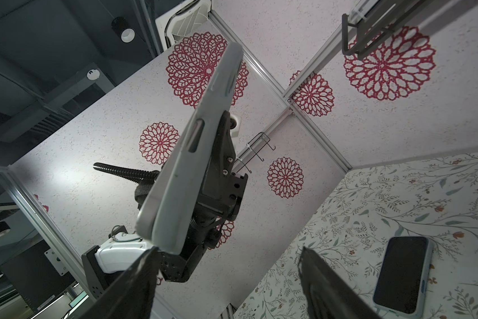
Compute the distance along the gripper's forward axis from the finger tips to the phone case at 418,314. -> 3.6 in
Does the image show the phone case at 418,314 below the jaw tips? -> yes
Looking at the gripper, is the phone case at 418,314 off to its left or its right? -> right
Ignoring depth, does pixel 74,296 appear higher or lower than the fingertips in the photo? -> lower
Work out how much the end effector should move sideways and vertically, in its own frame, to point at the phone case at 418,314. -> right: 11.7 in and down: 10.2 in
